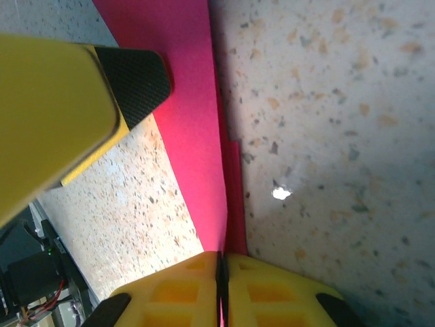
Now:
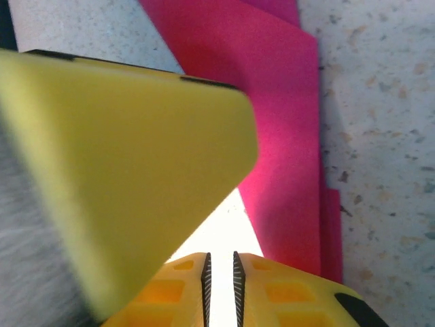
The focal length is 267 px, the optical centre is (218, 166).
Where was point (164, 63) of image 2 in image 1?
[107, 35]
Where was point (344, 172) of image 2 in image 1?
[274, 143]
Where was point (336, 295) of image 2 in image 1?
on the gripper
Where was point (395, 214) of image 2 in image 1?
[323, 186]
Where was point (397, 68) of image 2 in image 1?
[316, 17]
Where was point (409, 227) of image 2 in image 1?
[337, 200]
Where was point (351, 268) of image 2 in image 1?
[287, 247]
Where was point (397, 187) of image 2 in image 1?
[324, 156]
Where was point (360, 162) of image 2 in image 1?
[288, 130]
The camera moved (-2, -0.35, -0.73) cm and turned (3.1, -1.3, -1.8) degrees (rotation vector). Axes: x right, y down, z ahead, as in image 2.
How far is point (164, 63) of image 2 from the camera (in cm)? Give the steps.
Same point in image 1: (107, 35)
Lens distortion: small
With the camera's turn undone = (107, 35) rotated by (-3.1, 1.3, 1.8) degrees = (120, 50)
Parallax in x = 120 - 164 = -44 px
Pixels from centre = 120 - 218 = -98 px
Depth = (focal length * move right - pixels from centre * move ahead) / parallax = (267 * (-2) - (-98) * (-0.73)) / (-44) = (-534 - 71.54) / (-44) = -605.54 / (-44) = 13.8 cm
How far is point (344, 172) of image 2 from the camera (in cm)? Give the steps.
Same point in image 1: (274, 143)
Lens distortion: small
With the camera's turn undone = (274, 143) rotated by (-3.1, 1.3, 1.8) degrees = (281, 159)
Parallax in x = 281 - 344 = -63 px
Pixels from centre = 281 - 218 = 63 px
Depth = (focal length * move right - pixels from centre * move ahead) / parallax = (267 * (-2) - 63 * (-0.73)) / (-63) = (-534 - (-45.99)) / (-63) = -488.01 / (-63) = 7.7 cm
